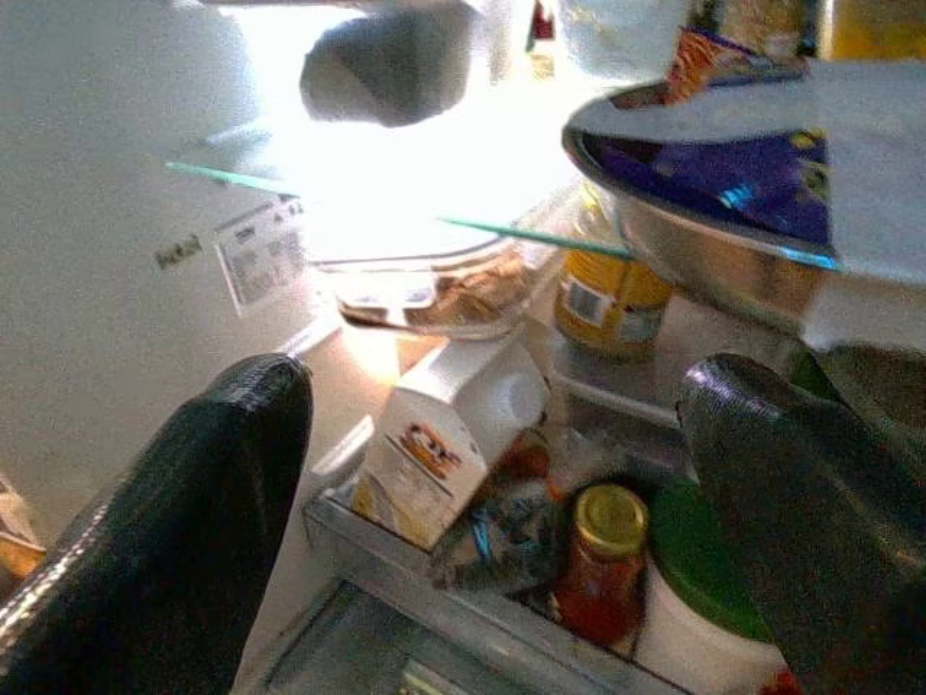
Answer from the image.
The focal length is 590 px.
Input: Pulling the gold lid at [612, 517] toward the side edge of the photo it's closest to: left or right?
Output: Right.
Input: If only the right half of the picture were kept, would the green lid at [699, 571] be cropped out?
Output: No.
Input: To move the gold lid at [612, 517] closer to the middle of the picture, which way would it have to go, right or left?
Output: Left.
